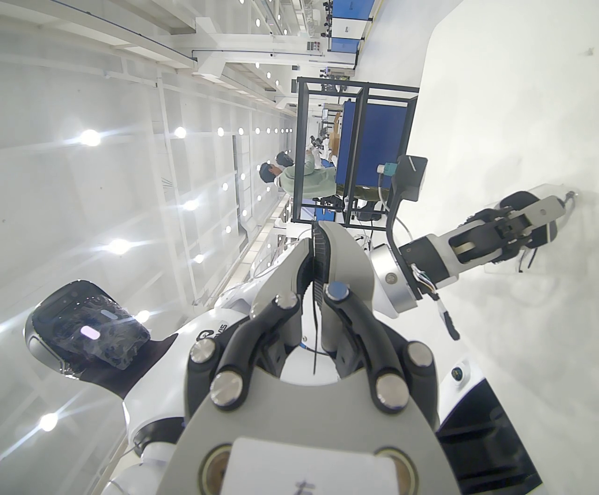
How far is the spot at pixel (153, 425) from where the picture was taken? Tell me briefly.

The distance between the lens and the spot at pixel (153, 425) is 13.9 in.

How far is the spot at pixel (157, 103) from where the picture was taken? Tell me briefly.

The distance between the lens and the spot at pixel (157, 103) is 142.5 in.

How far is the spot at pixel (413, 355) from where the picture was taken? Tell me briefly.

The distance between the lens and the spot at pixel (413, 355) is 2.7 in.

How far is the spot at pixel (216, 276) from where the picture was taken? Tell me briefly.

The distance between the lens and the spot at pixel (216, 276) is 220.2 in.

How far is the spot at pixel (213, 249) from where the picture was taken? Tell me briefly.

The distance between the lens and the spot at pixel (213, 249) is 213.6 in.

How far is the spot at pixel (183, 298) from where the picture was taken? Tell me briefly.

The distance between the lens and the spot at pixel (183, 298) is 177.3 in.

